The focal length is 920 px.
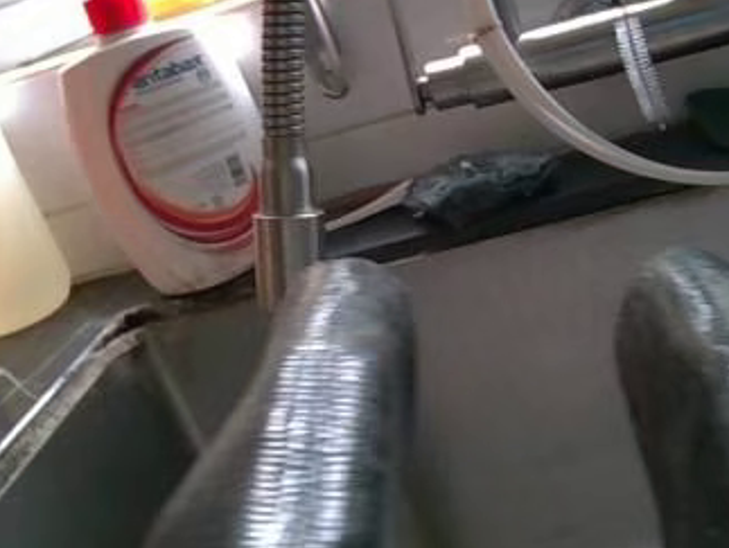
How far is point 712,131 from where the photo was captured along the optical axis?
410mm

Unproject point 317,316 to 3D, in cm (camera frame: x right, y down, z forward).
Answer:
(-0.4, 0.4, 8.4)

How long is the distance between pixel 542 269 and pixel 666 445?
1.227 feet

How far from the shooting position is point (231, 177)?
18.61 inches

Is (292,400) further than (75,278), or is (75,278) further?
(75,278)

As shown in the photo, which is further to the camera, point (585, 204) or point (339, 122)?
point (339, 122)

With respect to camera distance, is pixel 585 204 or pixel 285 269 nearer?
pixel 285 269

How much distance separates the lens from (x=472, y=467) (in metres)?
0.50

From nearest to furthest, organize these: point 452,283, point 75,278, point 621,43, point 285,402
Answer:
1. point 285,402
2. point 621,43
3. point 452,283
4. point 75,278

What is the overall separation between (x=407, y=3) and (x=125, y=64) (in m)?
0.14

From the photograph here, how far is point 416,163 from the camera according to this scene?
484 mm

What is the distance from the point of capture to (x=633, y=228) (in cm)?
42.9

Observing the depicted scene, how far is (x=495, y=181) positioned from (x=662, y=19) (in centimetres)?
10.9

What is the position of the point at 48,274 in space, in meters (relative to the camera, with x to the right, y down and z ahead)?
(-0.180, 0.000, 0.540)

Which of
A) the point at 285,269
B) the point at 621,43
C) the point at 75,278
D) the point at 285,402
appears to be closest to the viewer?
the point at 285,402

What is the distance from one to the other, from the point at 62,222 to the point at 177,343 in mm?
113

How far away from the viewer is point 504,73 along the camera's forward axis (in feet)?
1.33

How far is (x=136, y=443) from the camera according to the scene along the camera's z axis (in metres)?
0.47

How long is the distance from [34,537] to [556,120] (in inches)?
11.11

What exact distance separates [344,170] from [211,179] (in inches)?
2.96

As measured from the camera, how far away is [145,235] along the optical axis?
0.48 metres

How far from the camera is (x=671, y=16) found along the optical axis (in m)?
0.40

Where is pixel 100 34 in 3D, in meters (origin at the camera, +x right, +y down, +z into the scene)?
(-0.129, -0.118, 0.456)
